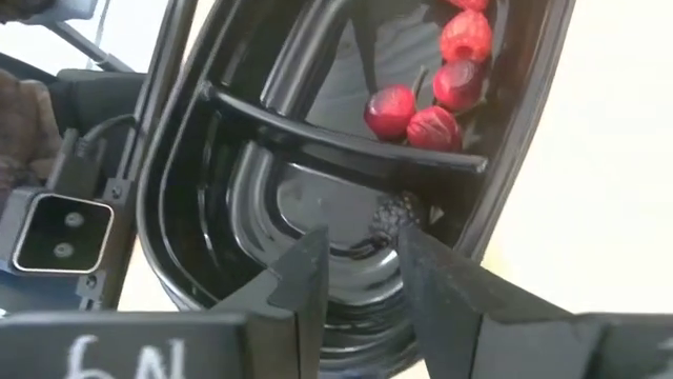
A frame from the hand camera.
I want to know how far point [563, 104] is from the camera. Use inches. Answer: 5.8 inches
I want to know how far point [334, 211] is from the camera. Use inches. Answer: 6.7 inches
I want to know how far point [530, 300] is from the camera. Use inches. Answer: 2.4 inches
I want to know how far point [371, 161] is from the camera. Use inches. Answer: 5.5 inches
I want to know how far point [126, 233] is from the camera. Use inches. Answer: 8.8 inches
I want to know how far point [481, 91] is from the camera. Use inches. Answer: 6.1 inches
